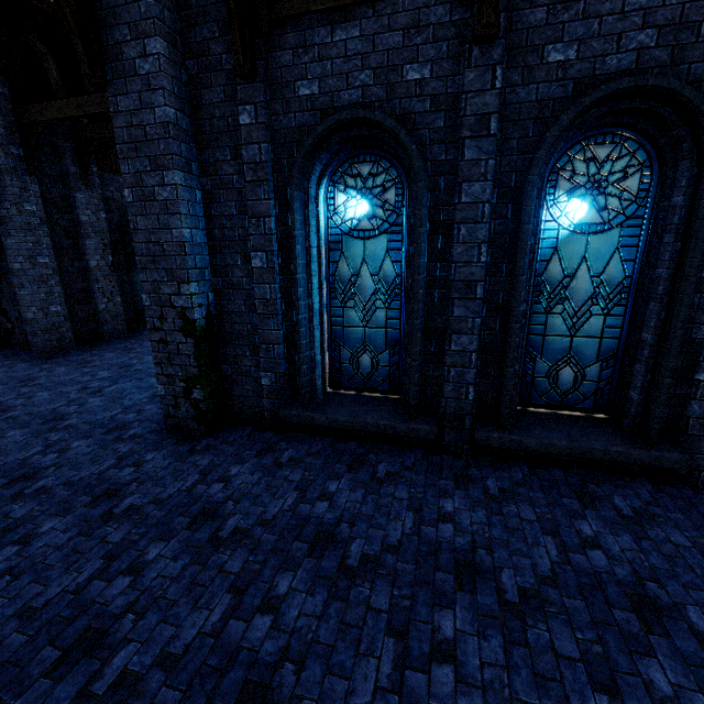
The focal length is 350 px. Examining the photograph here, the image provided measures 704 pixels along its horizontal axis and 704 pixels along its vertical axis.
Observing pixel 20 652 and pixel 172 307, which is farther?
pixel 172 307

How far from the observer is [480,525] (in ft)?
13.3

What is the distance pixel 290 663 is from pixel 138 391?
23.9ft

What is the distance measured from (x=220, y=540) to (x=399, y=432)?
2.68m

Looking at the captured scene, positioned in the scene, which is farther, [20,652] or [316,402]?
[316,402]

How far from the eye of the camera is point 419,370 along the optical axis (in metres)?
5.09

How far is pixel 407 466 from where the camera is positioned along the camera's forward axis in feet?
16.9

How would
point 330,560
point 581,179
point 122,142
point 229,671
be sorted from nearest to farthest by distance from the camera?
point 229,671
point 330,560
point 581,179
point 122,142

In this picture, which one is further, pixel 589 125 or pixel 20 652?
pixel 589 125

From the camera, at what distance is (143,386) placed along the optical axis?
332 inches

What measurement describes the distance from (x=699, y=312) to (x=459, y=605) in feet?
14.1

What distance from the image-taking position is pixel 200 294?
557 cm

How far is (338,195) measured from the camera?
5.29m

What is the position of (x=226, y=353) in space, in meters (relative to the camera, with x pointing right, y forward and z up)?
(-2.18, 6.10, -0.03)

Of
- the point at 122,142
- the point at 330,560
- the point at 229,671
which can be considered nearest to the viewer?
the point at 229,671

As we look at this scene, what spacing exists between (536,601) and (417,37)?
613 cm

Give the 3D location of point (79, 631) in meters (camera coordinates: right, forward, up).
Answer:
(-2.28, 2.95, -2.34)

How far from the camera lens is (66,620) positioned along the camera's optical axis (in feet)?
9.96

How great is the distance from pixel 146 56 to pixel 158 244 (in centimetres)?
236

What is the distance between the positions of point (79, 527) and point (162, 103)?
5425 mm

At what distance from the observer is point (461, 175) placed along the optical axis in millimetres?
4395

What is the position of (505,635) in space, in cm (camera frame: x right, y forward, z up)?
(126, 288, -232)

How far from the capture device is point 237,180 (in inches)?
206
